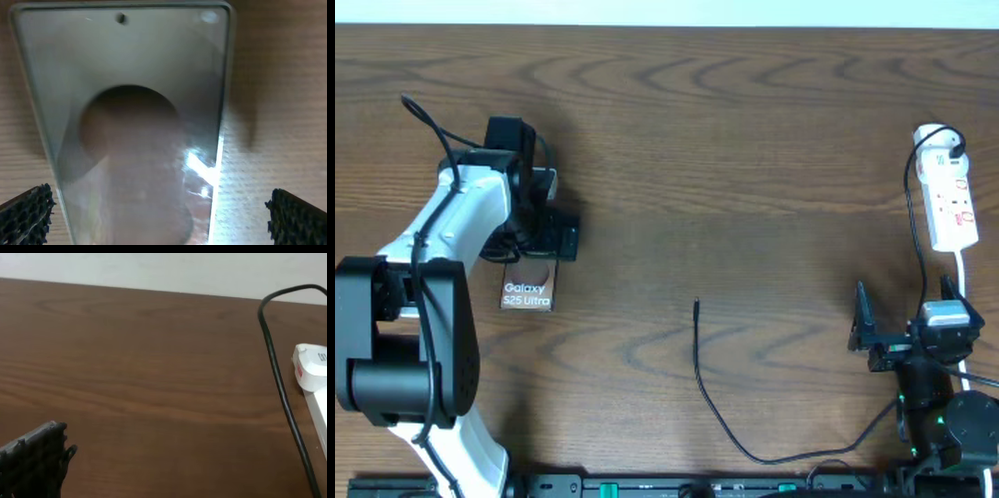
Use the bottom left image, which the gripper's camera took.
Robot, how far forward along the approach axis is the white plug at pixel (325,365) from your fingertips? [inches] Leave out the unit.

8.6

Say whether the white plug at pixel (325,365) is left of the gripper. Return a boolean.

False

